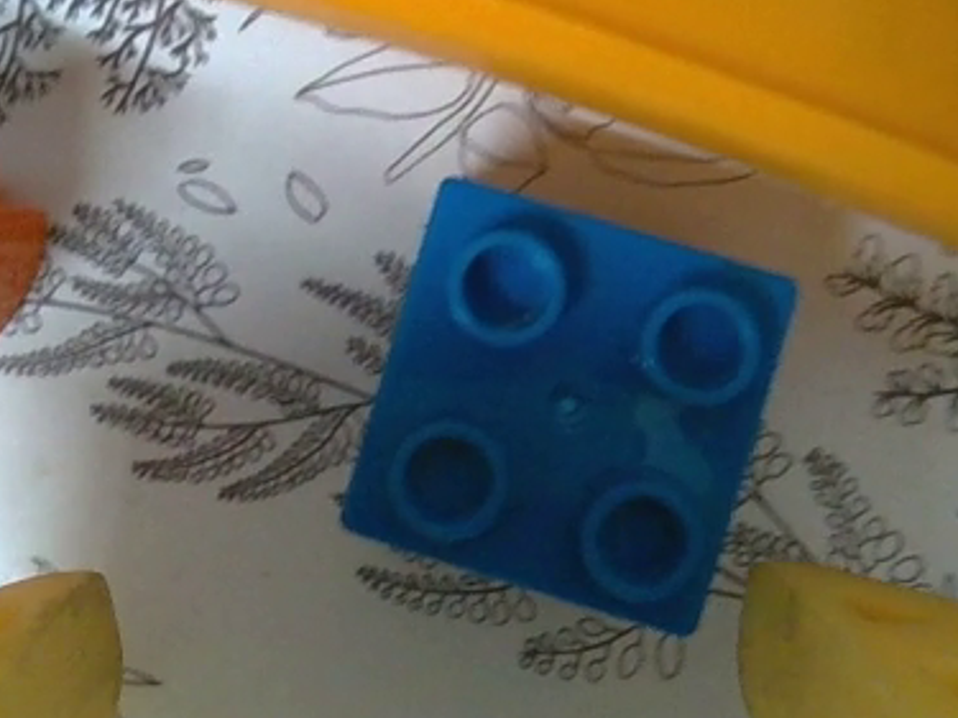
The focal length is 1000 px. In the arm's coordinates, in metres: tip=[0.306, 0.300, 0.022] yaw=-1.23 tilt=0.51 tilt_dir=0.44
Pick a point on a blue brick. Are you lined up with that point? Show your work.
Blue brick: at (578, 402)
Going straight down, the gripper lands at: (434, 589)
Error right in the picture ≈ 0.013 m
Error up in the picture ≈ 0.021 m
Picture right, in the arm's axes = (cos(yaw), sin(yaw)) = (cos(-1.23), sin(-1.23)) = (0.334, -0.942)
Picture up, in the arm's axes = (-sin(yaw), cos(yaw)) = (0.942, 0.334)
Move = error right * picture right + error up * picture up = 0.013 * (0.334, -0.942) + 0.021 * (0.942, 0.334) = (0.024, -0.005) m
Target = tip + move = (0.306, 0.300) + (0.024, -0.005) = (0.330, 0.295) m
Length of the move = sqrt(0.024^2 + (-0.005)^2) = 0.025 m
Lined up (within 0.02 m)? 0.025 >= 0.02, so no
